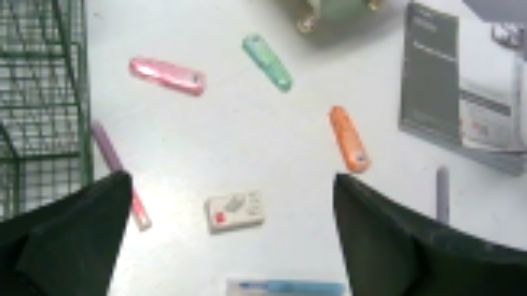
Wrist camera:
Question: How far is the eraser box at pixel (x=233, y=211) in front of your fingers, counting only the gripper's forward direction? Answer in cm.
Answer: ~9.0 centimetres.

